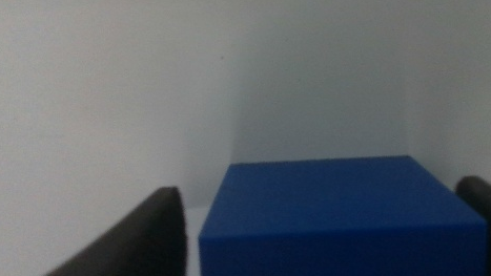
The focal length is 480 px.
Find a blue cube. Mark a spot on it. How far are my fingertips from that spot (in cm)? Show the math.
Where the fingertips would meet: pixel (322, 222), depth ≈ 11.9 cm
Blue cube: pixel (345, 223), depth ≈ 9.6 cm
Forward = object depth − fingertip depth = 9.6 − 11.9 = -2.3 cm
Right of the fingertips ≈ 0.4 cm
Down from the fingertips ≈ -0.6 cm
Distance = √(forward² + right² + down²) = √((-2.3)² + 0.4² + (-0.6)²) = 2.4 cm
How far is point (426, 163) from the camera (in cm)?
14.5
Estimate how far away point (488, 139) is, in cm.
14.6
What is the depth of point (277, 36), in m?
0.141
